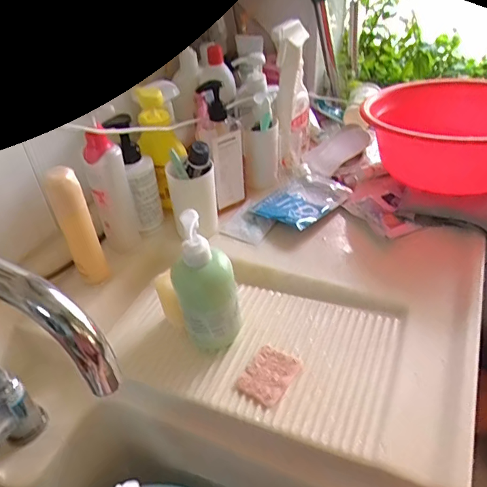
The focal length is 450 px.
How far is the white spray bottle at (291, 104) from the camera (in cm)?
77.9
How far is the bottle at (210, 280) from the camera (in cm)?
51.0
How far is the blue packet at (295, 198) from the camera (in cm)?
75.1
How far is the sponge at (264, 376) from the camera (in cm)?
52.2
